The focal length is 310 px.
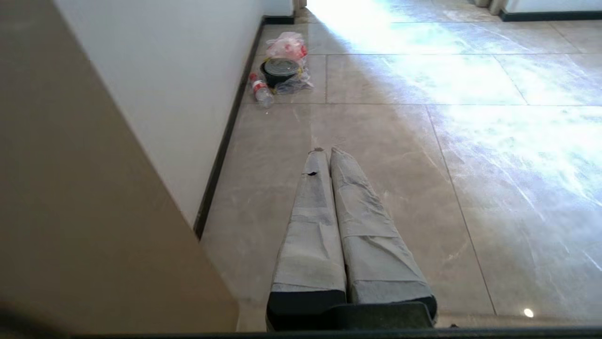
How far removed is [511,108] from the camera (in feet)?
3.935

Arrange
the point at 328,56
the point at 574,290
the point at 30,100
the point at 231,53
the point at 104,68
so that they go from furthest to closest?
the point at 328,56 → the point at 231,53 → the point at 574,290 → the point at 104,68 → the point at 30,100

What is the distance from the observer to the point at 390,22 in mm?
1752

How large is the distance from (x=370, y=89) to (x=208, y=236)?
895mm

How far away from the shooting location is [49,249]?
199 mm

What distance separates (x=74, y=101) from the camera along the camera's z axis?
23.4 cm

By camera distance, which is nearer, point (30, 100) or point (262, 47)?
point (30, 100)

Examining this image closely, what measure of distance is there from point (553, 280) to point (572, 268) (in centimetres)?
6.9

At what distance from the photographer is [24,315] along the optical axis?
18.9 cm

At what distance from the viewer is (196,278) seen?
1.518 ft

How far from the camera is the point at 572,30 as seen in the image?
5.265 feet

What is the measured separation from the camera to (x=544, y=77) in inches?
52.33

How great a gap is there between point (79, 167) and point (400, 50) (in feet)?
5.214

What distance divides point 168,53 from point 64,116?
20.91 inches

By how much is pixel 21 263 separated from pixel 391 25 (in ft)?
6.243

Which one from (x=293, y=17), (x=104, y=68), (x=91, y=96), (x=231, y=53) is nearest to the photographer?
(x=91, y=96)

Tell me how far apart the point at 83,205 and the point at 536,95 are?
1549mm

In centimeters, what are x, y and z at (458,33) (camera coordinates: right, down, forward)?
(83.8, -75.8, 163.9)

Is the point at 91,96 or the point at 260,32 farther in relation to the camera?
the point at 260,32

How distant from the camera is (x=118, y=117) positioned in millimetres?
290

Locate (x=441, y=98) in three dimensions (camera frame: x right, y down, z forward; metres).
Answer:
(0.575, -0.314, 1.260)

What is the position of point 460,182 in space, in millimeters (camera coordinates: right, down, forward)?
(496, 25, 962)

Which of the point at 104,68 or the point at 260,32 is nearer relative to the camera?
the point at 104,68
